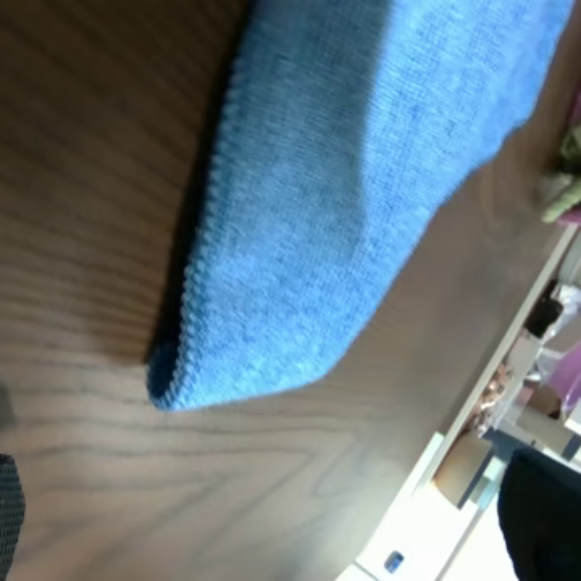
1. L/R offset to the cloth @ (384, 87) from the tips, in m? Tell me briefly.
Best guess: 0.032 metres to the right.
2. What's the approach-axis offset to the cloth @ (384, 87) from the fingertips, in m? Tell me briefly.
0.062 metres.
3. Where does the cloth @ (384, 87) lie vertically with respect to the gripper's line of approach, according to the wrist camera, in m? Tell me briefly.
Should be 0.061 metres up.
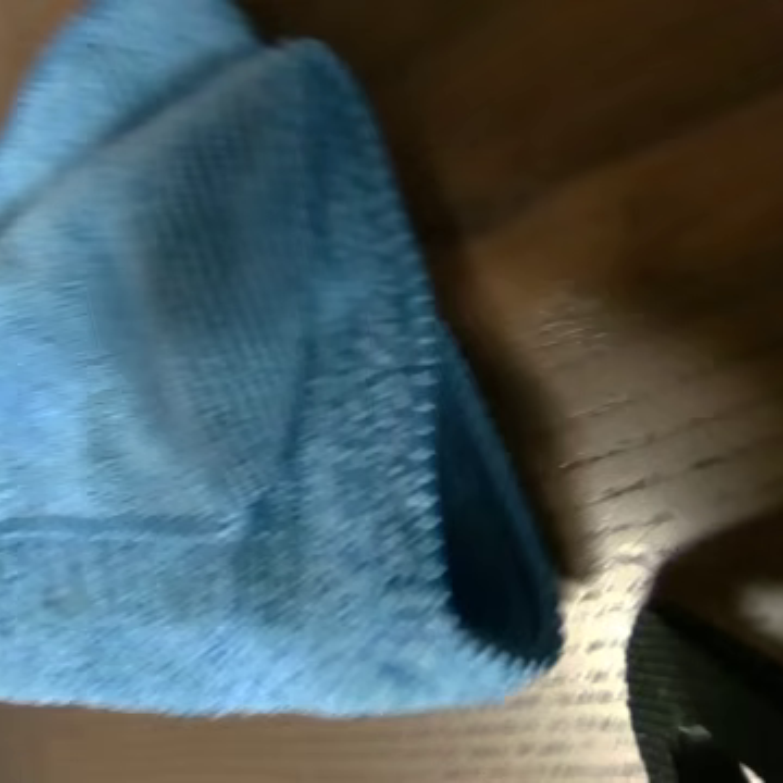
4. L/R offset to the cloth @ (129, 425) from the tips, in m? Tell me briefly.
Best guess: 0.028 metres to the left.
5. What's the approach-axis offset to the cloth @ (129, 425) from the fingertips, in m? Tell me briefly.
0.039 metres.
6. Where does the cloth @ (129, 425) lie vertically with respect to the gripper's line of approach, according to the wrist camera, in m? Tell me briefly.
Should be 0.013 metres up.
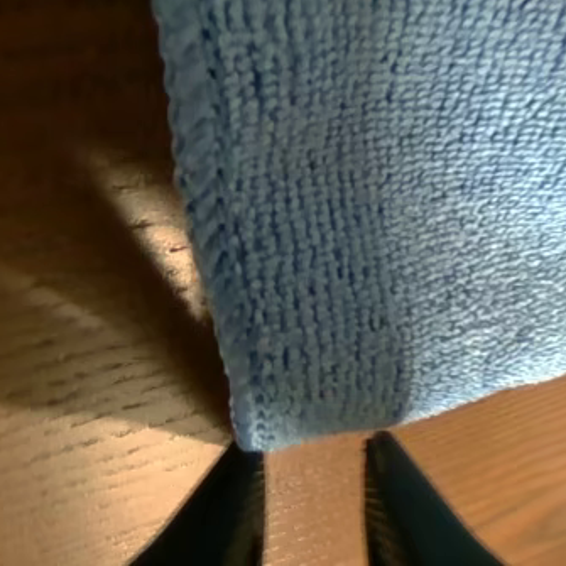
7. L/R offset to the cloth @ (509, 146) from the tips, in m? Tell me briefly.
Best guess: 0.028 metres to the right.
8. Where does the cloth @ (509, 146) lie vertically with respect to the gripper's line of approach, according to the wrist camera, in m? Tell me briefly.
Should be 0.054 metres up.
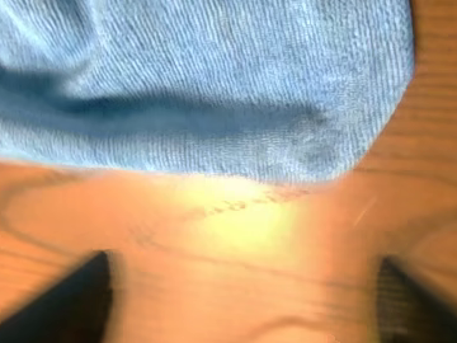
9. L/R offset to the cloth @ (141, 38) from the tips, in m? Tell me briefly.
Best guess: 0.042 metres to the left.
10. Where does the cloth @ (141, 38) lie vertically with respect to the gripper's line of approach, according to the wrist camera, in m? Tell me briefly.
Should be 0.036 metres up.
